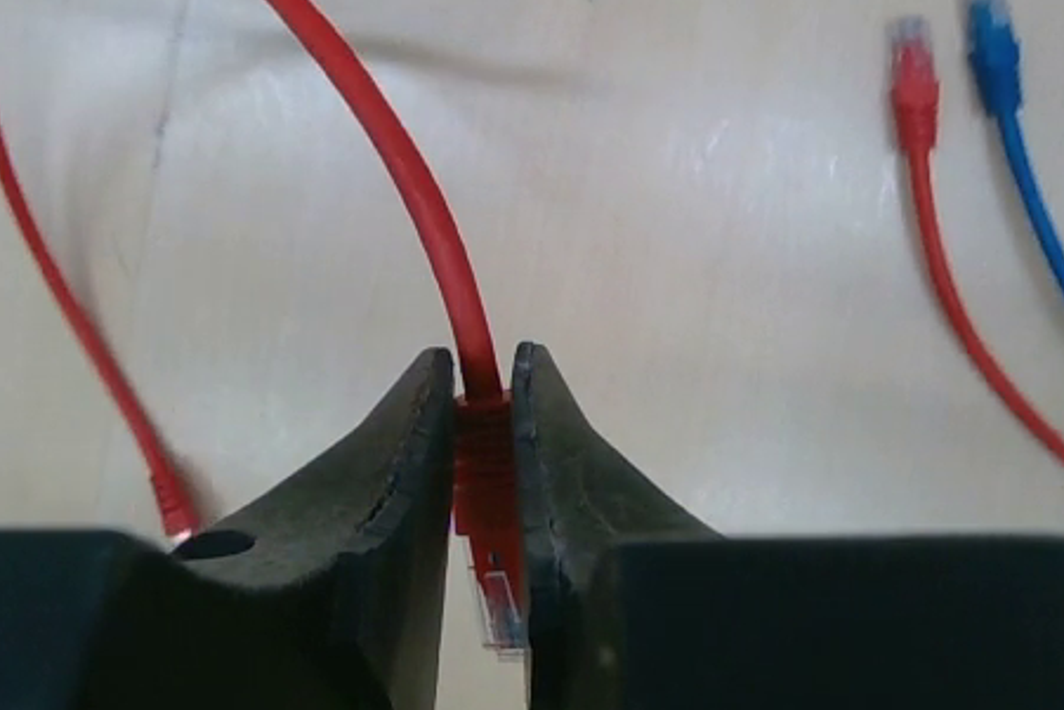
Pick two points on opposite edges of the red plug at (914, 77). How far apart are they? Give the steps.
Actual size ≈ 4.6 cm
Opposite edges: (912, 17), (917, 154)
Apparent size = √((917 − 912)² + (154 − 17)²) = 137 px
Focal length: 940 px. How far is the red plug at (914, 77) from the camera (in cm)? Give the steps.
Distance = focal length × actual size ÷ apparent size = 940 × 4.6 ÷ 137 = 31.6 cm
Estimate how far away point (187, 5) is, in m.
0.320
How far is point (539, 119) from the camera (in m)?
0.317
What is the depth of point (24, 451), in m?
0.331
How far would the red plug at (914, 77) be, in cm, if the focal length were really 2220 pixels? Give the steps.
Distance = focal length × actual size ÷ apparent size = 2220 × 4.6 ÷ 137 = 74.5 cm
